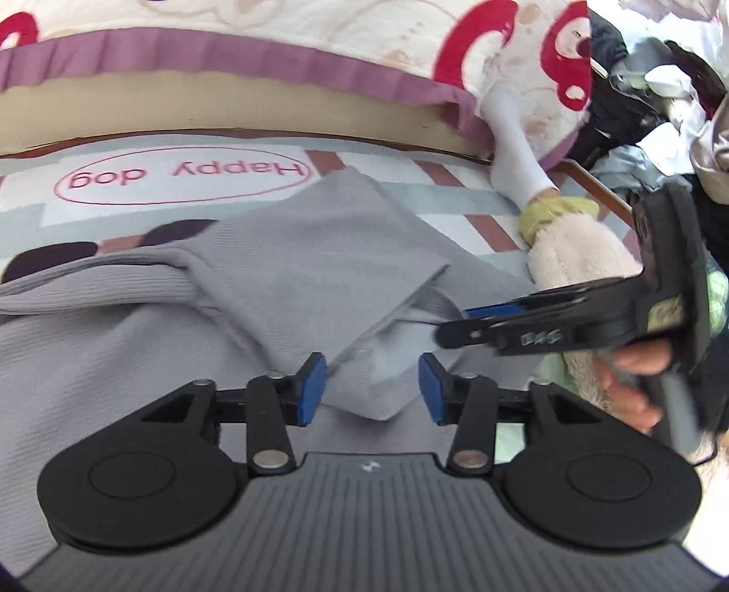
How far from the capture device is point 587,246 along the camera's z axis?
35.5 cm

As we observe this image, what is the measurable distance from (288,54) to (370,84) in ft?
0.37

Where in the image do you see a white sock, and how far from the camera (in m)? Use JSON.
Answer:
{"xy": [515, 150], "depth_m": 0.526}

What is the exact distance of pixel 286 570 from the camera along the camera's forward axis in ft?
0.11

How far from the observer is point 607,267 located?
0.32 meters

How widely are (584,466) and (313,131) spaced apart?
0.47 metres

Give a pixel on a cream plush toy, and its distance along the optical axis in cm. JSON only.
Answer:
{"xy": [579, 255], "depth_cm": 35.5}

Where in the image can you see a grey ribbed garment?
[318,273]

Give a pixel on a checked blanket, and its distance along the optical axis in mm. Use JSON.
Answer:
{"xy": [454, 195], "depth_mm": 482}

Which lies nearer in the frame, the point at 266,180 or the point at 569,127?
the point at 266,180

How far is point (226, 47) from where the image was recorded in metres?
0.27

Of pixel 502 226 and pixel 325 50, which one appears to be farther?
pixel 502 226

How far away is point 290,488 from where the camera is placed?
52mm

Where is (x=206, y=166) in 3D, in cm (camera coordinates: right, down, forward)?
(-16.7, -12.3, 31.2)

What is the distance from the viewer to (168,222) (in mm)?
248

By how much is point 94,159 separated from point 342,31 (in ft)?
1.02

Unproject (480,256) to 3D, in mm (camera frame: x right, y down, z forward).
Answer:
(135, -34, 395)

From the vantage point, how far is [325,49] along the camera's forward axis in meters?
0.33

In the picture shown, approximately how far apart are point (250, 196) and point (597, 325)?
11.85 inches

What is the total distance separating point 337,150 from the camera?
43.4cm

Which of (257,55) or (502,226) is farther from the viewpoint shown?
(502,226)
